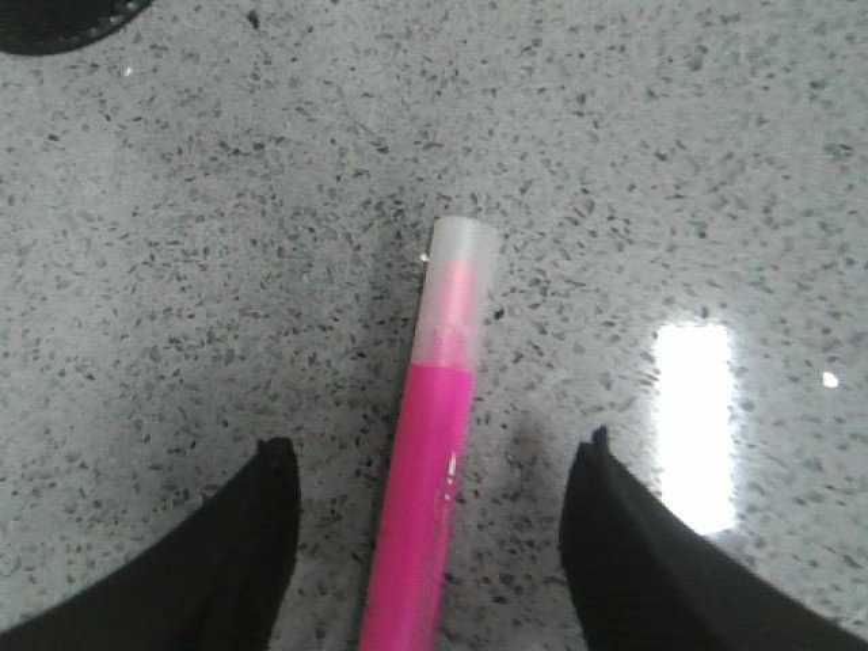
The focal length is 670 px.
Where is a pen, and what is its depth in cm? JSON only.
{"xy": [437, 407], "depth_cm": 14.8}
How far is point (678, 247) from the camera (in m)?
0.16
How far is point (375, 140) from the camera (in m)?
0.17
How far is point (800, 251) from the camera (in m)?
0.15
